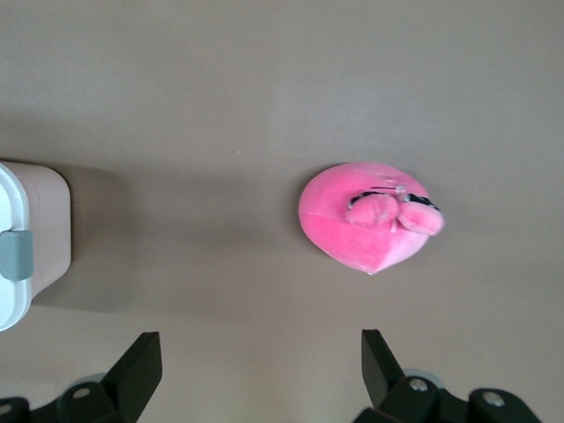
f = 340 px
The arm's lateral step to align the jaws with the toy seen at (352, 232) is ten centimetres right.
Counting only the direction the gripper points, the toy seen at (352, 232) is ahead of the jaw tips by twenty-seven centimetres.
